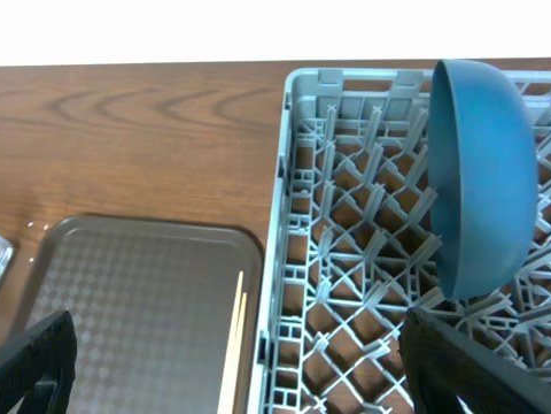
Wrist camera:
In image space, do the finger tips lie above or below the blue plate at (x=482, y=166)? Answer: Below.
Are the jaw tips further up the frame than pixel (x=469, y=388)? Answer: Yes.
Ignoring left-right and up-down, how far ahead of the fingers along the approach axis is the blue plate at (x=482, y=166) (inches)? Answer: Approximately 5.7 in.
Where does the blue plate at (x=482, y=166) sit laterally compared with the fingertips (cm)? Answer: 14.7 cm right.
